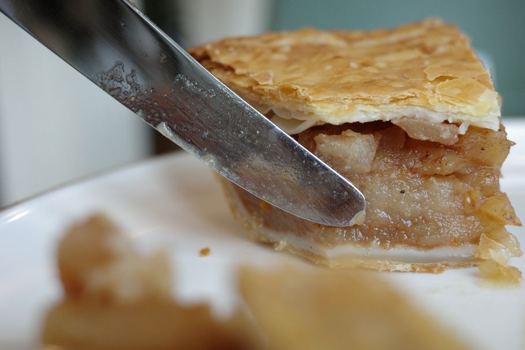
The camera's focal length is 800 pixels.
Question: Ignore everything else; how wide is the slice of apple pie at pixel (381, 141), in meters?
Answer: 0.102 m

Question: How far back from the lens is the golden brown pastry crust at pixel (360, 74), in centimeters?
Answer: 23.6 cm

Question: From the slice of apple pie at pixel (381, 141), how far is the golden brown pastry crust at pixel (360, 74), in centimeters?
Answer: 2.3 cm

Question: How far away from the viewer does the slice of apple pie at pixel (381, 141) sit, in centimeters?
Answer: 22.6 cm

